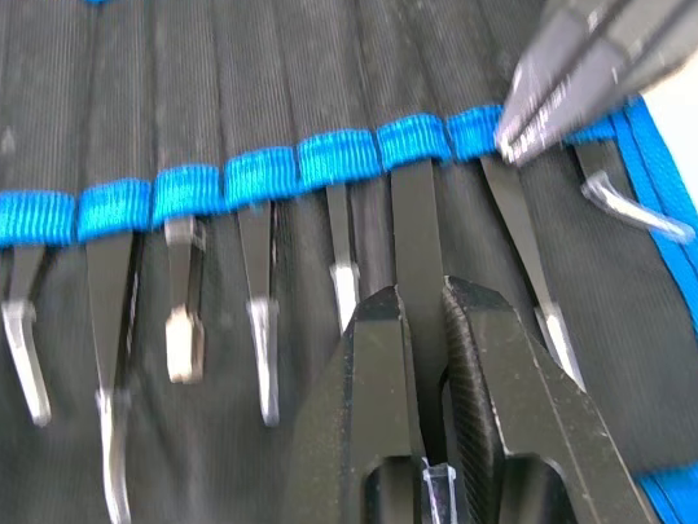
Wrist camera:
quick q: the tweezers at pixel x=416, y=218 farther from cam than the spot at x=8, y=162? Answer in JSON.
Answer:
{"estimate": false}
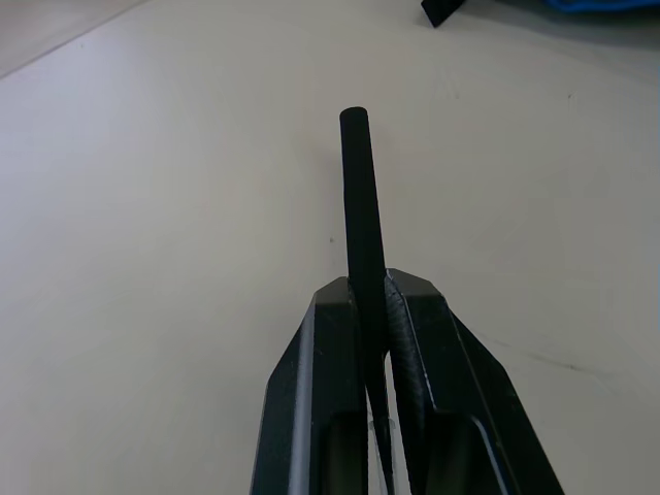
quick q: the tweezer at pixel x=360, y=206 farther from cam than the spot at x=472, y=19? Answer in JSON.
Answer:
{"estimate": false}
